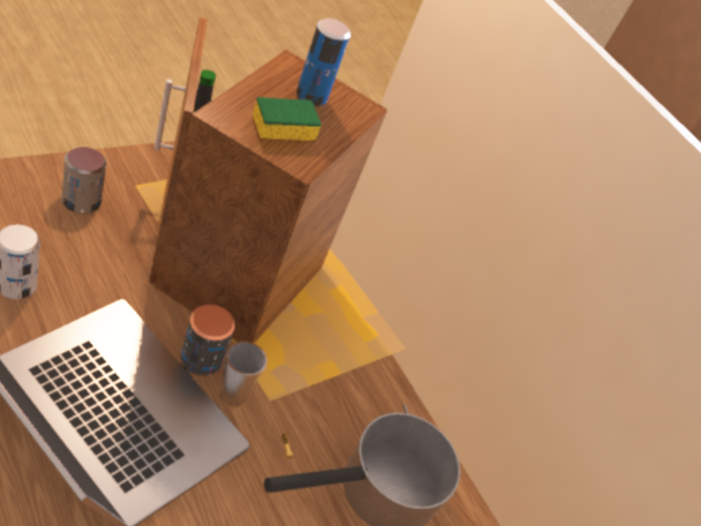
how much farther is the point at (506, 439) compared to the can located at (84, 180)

0.37 meters behind.

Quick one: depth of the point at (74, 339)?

Depth: 1.37 meters.

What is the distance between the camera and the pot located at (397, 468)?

Looks like 1.41 meters.

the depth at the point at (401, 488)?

1.38 meters.

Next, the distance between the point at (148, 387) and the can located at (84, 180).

I'd say 0.42 meters.

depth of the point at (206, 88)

It's roughly 1.62 meters from the lens.

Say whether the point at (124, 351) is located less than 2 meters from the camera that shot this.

Yes.

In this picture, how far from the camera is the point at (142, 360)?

The camera is 1.38 meters from the point at (142, 360).

